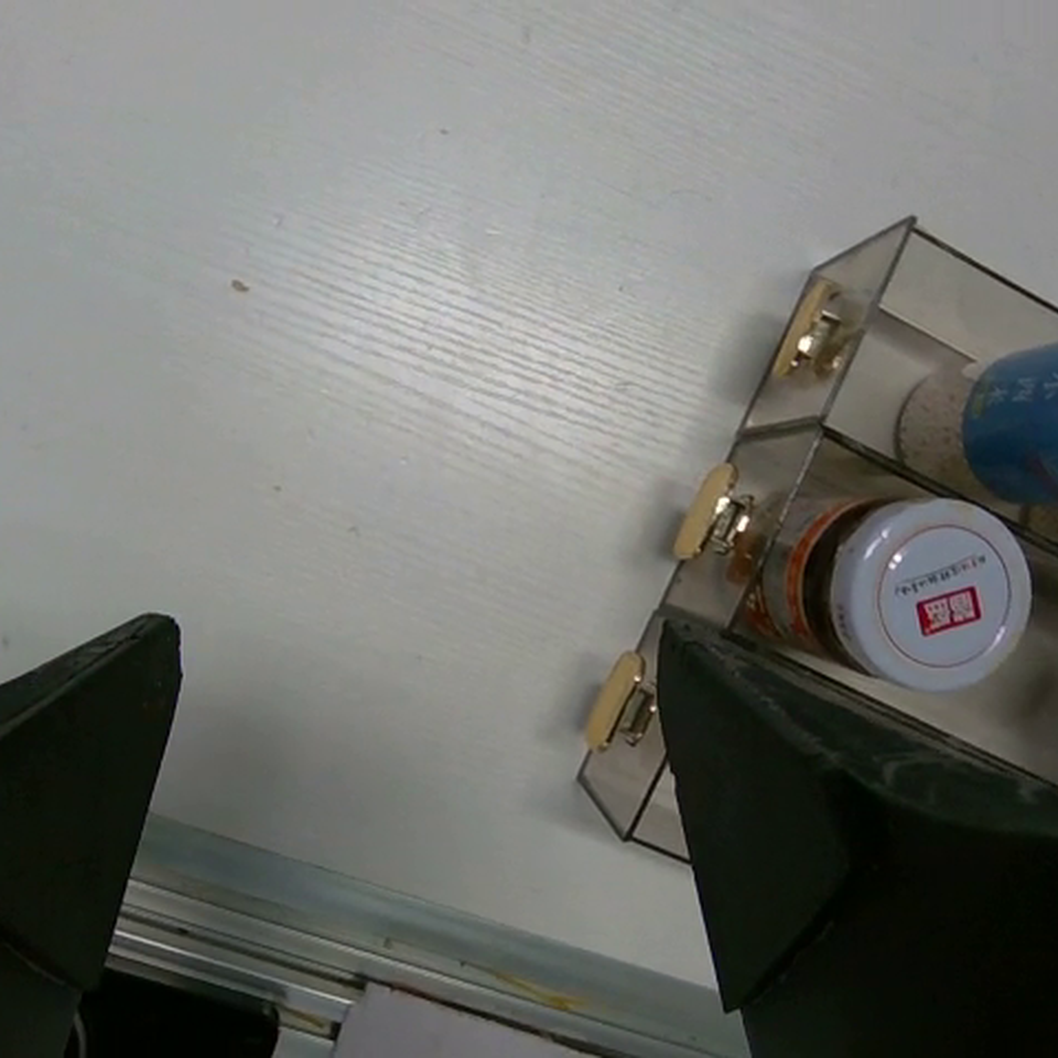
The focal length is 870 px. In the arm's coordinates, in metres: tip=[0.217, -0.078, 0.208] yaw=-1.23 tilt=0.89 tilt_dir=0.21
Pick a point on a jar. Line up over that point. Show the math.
Jar: at (935, 589)
Spot straight below the gripper: (353, 575)
Error right in the picture ≈ 0.175 m
Error up in the picture ≈ 0.000 m
Picture right, in the arm's axes = (cos(yaw), sin(yaw)) = (cos(-1.23), sin(-1.23)) = (0.334, -0.942)
Picture up, in the arm's axes = (-sin(yaw), cos(yaw)) = (0.942, 0.334)
Move = error right × picture right + error up × picture up = 0.175 × (0.334, -0.942) + 0.000 × (0.942, 0.334) = (0.058, -0.165) m
Target = tip + move = (0.217, -0.078) + (0.058, -0.165) = (0.275, -0.243) m
Length of the move = √(0.058² + (-0.165)²) = 0.175 m
Lined up to begin with (within 0.02 m)? 0.175 ≥ 0.02, so no
